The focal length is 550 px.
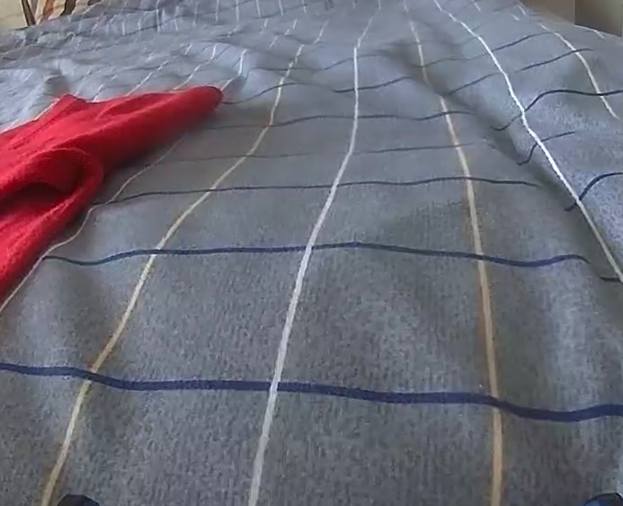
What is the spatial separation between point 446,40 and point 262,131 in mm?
212

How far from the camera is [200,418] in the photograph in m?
0.111

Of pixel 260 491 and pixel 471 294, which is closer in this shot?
pixel 260 491

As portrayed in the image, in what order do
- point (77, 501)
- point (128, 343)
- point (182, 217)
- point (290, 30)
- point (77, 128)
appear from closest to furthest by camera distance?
point (77, 501) < point (128, 343) < point (182, 217) < point (77, 128) < point (290, 30)

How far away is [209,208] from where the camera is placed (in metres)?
0.195

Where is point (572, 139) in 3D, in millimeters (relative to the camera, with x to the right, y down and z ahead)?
(112, -53, 220)

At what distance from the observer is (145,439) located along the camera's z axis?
10.7 cm

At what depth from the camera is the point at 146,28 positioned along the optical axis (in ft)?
3.623

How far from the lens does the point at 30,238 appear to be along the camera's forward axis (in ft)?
0.599

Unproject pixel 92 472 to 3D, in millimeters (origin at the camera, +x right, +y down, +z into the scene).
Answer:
(-45, 43, 100)

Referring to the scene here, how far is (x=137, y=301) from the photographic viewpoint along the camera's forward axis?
0.491ft

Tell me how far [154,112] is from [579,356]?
0.791 feet

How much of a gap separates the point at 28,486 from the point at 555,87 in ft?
0.962

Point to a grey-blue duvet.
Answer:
(422,282)

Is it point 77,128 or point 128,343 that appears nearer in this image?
point 128,343

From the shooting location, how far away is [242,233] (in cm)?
17.4

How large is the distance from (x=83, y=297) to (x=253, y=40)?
0.485 metres

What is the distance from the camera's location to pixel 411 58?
377mm
